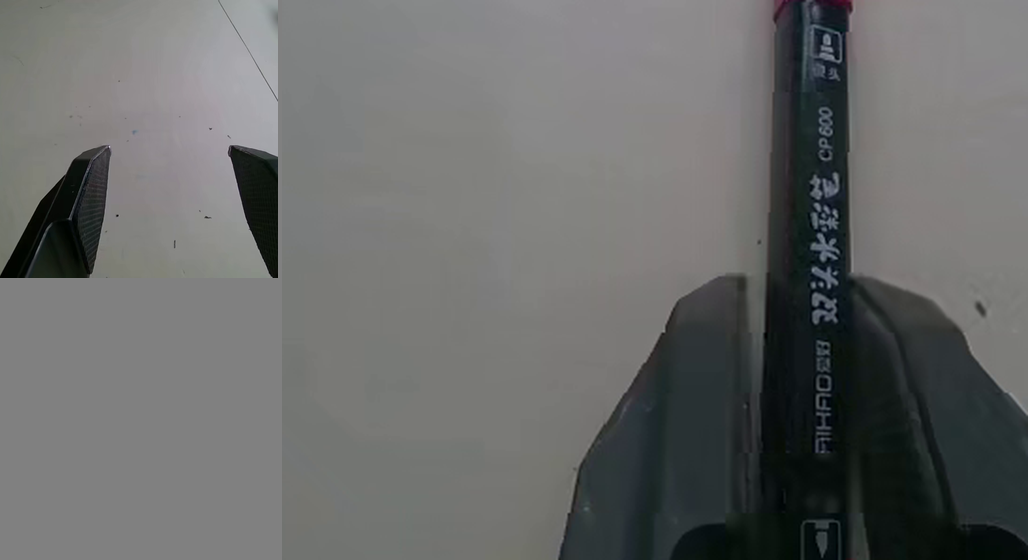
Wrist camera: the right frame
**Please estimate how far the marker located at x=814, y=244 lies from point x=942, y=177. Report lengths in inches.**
1.1 in

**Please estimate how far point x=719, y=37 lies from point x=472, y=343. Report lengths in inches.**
2.4 in

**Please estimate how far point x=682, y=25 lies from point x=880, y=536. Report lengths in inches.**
3.2 in

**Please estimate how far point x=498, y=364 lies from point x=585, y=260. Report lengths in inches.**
0.7 in

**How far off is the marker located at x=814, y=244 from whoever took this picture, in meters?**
0.098 m

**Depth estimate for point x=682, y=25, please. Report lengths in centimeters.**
11.7 cm

